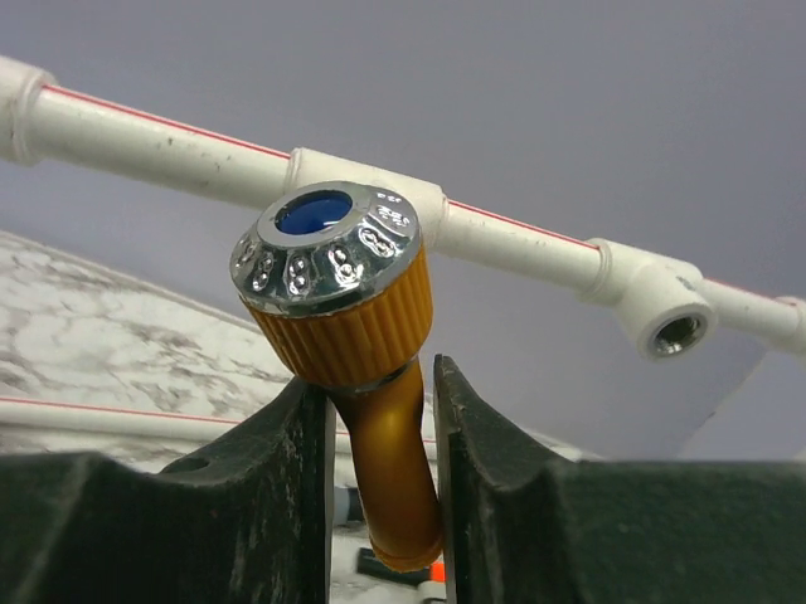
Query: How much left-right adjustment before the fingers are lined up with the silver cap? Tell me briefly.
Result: For the silver cap: 0.3 in to the left.
